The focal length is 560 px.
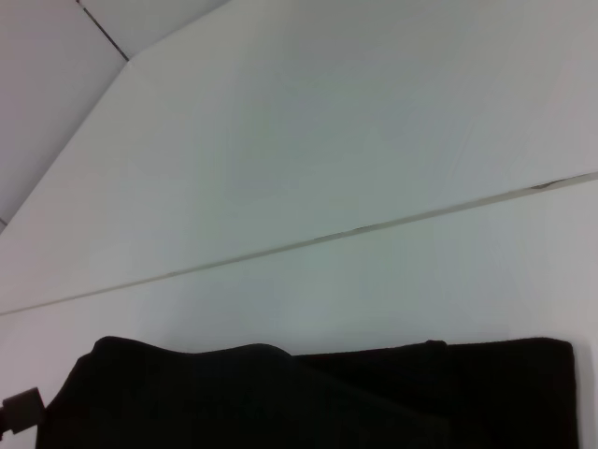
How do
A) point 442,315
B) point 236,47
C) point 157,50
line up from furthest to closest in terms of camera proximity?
point 157,50 → point 236,47 → point 442,315

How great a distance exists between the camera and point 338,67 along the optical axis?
0.55 meters

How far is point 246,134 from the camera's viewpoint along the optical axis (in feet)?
1.86

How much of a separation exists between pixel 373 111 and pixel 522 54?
11.8cm

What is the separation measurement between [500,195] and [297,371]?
15.2 cm

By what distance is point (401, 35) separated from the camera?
1.728ft

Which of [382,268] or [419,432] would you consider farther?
[382,268]

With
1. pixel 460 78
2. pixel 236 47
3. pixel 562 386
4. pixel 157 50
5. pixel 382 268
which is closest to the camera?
pixel 562 386

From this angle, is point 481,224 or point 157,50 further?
point 157,50

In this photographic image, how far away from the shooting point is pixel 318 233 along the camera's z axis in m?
0.40

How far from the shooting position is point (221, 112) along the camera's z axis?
0.64m

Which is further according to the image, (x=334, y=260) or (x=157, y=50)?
(x=157, y=50)

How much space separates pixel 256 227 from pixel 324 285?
0.353 feet

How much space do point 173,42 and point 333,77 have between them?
1.652ft

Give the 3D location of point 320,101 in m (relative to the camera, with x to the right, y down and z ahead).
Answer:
(0.014, -0.116, 0.526)

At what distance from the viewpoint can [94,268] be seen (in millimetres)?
554

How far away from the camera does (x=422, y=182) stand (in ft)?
1.21

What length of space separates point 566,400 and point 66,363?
0.38m

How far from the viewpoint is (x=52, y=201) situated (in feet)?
2.50

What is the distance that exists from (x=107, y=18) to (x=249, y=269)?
2.467ft

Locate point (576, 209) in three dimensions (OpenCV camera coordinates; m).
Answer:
(0.138, -0.009, 0.290)

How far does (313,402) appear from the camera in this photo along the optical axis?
0.900 ft

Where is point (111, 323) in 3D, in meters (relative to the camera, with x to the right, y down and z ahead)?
(-0.158, 0.079, 0.467)
